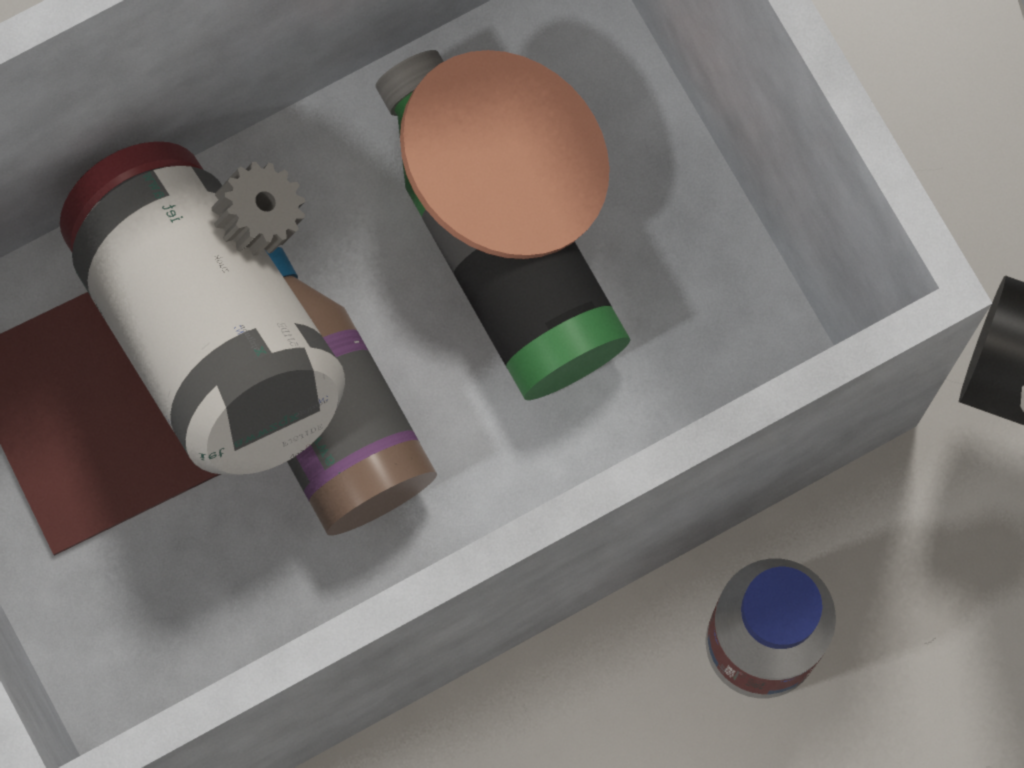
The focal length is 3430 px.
* **viewer distance to point column 15, row 152:** 1.32 m.
* **the tile at column 84, row 427 camera depth:** 1.41 m.
* **estimated depth of the coaster at column 504, row 154:** 1.39 m.
* **point column 846, row 228 z-depth:** 1.30 m.
* **viewer distance to the jar at column 199, row 312:** 1.31 m.
* **point column 684, row 167 depth (from camera):** 1.44 m.
